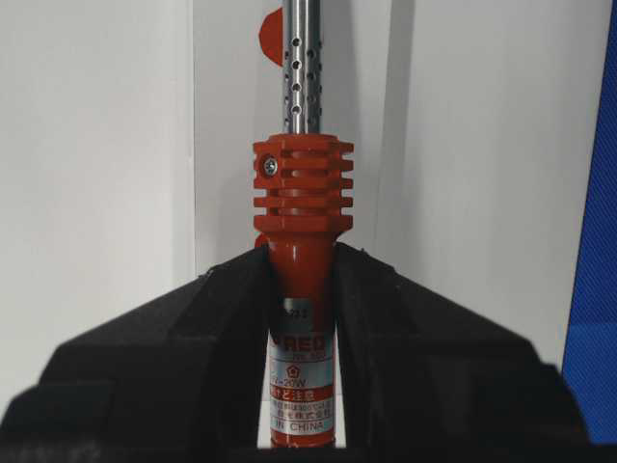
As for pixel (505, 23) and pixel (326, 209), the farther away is pixel (505, 23).
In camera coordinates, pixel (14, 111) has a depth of 0.188 metres.
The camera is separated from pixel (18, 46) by 0.185 metres.
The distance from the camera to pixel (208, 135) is 0.181 metres.
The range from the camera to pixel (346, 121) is 0.188 metres.
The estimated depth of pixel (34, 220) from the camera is 0.196 metres.
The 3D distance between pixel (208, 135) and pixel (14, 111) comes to 0.061 metres.
